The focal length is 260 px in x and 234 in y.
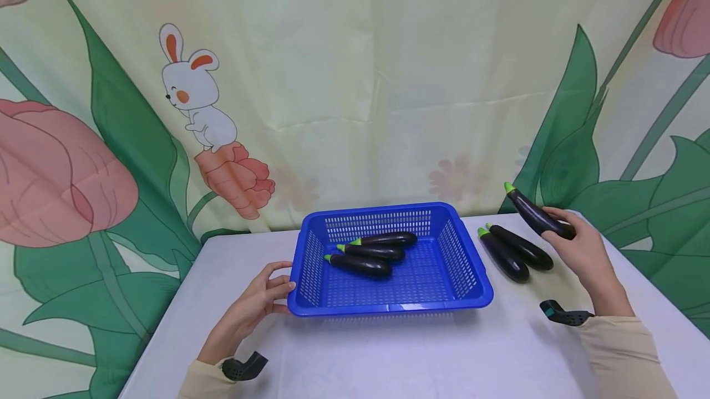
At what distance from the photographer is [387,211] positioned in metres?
0.623

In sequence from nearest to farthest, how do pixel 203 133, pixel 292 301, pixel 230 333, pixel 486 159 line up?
pixel 230 333, pixel 292 301, pixel 203 133, pixel 486 159

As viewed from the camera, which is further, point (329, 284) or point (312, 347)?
point (329, 284)

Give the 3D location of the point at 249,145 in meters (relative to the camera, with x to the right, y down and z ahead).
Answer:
(-0.234, -0.138, 0.592)

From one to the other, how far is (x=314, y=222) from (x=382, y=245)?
0.175 m

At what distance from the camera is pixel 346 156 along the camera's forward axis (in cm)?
60.4

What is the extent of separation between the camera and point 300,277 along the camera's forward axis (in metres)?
0.502

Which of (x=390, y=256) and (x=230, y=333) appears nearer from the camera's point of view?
(x=230, y=333)

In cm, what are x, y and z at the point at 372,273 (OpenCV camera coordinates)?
(4.7, 18.4, 58.1)

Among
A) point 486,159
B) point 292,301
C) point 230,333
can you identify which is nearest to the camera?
point 230,333

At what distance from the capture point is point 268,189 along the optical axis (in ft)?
2.227

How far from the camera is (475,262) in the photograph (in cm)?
46.5

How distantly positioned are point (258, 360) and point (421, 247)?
16.32 inches

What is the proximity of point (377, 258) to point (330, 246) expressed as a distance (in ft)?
0.406

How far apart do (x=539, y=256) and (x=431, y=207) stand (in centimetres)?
24.5

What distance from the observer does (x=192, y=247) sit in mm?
696

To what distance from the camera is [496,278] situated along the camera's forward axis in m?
0.547

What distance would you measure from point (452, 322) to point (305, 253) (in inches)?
12.75

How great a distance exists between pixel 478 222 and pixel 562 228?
222 mm

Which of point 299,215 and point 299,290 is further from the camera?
point 299,215

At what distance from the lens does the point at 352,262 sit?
0.605 metres

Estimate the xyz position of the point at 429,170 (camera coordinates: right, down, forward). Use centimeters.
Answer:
(19.1, -7.9, 63.2)

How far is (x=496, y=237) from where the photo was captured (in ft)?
1.998
